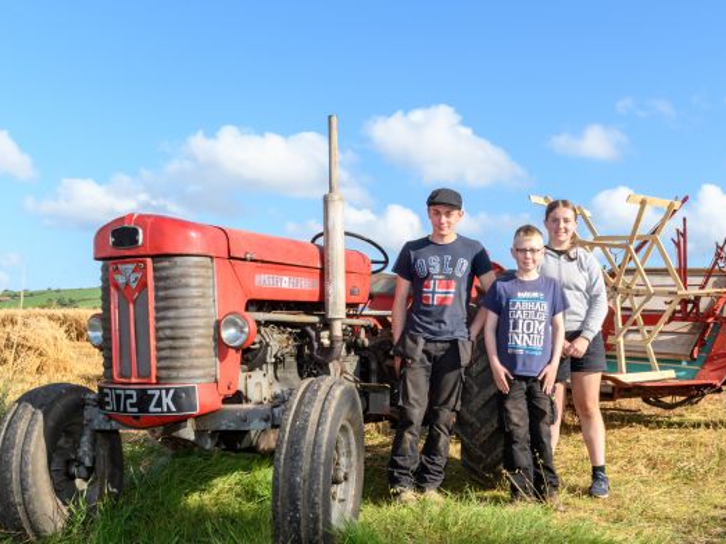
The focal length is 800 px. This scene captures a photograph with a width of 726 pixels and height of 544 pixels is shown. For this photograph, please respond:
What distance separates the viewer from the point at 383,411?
474cm

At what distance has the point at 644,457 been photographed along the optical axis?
19.8 feet

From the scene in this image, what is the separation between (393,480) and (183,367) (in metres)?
1.37

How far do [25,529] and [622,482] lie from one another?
3.62 meters

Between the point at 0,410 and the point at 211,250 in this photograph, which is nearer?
the point at 211,250

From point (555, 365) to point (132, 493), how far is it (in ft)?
8.02

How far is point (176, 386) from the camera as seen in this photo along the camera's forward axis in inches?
145

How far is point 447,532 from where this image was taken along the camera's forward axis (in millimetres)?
3659

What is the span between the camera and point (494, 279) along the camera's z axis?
4.57 m

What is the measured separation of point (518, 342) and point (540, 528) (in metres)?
1.01

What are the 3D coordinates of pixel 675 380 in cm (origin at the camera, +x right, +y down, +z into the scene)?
(259, 91, 651)

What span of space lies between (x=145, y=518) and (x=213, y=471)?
754 mm

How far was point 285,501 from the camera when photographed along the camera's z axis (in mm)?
3398

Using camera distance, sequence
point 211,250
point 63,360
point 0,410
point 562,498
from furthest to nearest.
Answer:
point 63,360
point 0,410
point 562,498
point 211,250

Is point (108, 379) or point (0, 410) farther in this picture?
point (0, 410)

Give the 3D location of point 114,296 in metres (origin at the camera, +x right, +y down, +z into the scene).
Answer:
(-1.18, 0.12, 3.90)

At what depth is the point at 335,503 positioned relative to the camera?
375 centimetres

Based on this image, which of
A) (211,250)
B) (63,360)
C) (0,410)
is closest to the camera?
(211,250)

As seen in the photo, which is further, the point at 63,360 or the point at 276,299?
the point at 63,360

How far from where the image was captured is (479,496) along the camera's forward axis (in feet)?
15.6

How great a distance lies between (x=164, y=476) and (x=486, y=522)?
2.05 m

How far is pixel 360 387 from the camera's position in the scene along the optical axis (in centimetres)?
475

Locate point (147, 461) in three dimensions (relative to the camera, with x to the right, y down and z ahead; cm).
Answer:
(-136, 120, 516)
